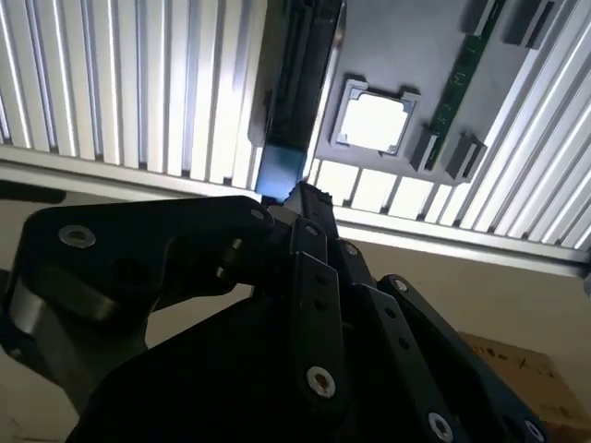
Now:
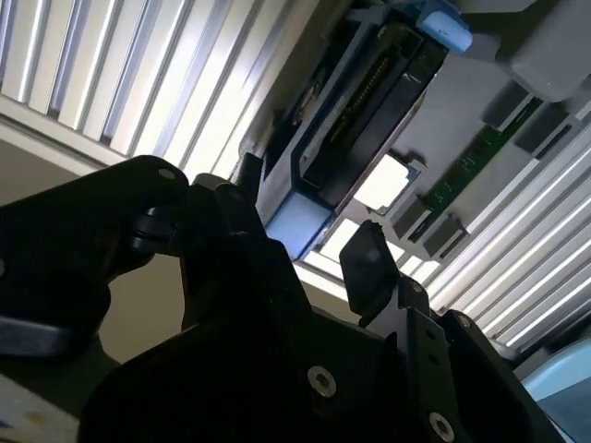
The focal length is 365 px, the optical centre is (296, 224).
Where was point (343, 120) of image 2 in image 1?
[284, 75]
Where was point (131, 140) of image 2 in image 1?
[162, 159]
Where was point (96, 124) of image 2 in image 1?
[132, 154]
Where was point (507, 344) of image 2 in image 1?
[575, 247]
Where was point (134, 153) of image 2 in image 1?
[167, 170]
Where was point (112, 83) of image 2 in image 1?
[132, 117]
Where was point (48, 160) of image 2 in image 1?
[107, 196]
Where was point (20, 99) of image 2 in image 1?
[73, 154]
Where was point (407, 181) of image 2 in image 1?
[406, 114]
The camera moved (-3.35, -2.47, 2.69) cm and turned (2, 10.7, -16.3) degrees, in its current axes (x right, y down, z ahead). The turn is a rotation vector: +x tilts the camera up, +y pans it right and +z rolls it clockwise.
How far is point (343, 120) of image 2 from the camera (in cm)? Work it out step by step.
In image 1: (284, 75)
Lens distortion: small
Corrected for the turn = (284, 75) rotated by (-2, -10.7, 16.3) degrees = (257, 81)
Shift in x = 257 − 343 = -86 px
Pixels from centre = 257 − 296 = -39 px
Depth = (focal length × move right − pixels from centre × move ahead) ÷ shift = (365 × (-3.35) − (-39) × 2.69) ÷ (-86) = (-1222.75 − (-104.91)) ÷ (-86) = -1117.84 ÷ (-86) = 13.0 cm
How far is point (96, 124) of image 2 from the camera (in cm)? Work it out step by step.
In image 1: (132, 154)
Lens distortion: small
Corrected for the turn = (132, 154) rotated by (-2, -10.7, 16.3) degrees = (73, 103)
Shift in x = 73 − 96 = -23 px
Pixels from centre = 73 − 296 = -223 px
Depth = (focal length × move right − pixels from centre × move ahead) ÷ shift = (365 × (-3.35) − (-223) × 2.69) ÷ (-23) = (-1222.75 − (-599.87)) ÷ (-23) = -622.88 ÷ (-23) = 27.1 cm
